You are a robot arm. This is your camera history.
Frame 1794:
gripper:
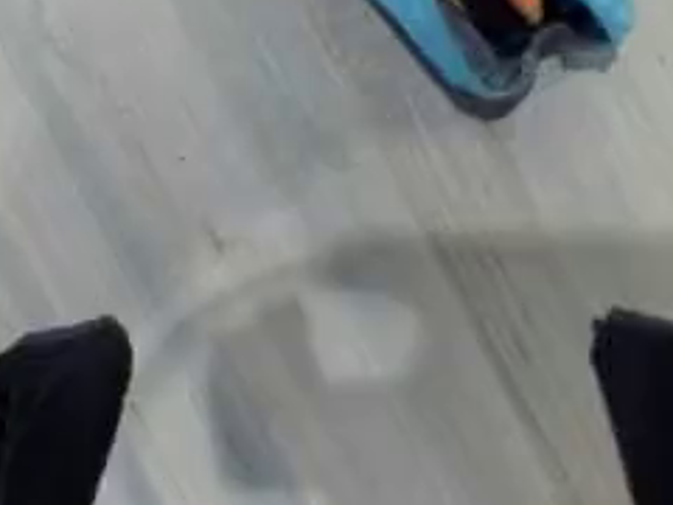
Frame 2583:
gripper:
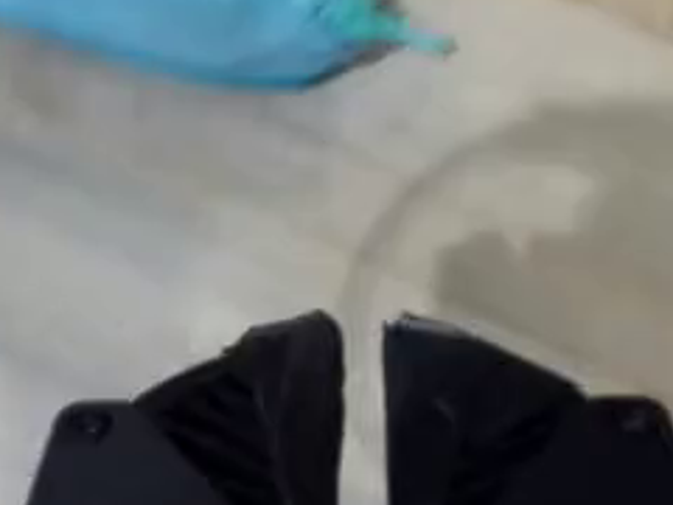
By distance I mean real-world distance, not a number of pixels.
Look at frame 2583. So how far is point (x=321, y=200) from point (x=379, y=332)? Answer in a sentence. The estimated distance from point (x=379, y=332) to point (x=321, y=200) is 0.062 meters.
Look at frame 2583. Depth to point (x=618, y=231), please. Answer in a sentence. The distance between the lens and point (x=618, y=231) is 0.425 meters.
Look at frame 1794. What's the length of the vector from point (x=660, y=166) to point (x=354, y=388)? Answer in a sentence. A string stretched from point (x=660, y=166) to point (x=354, y=388) would measure 0.149 meters.
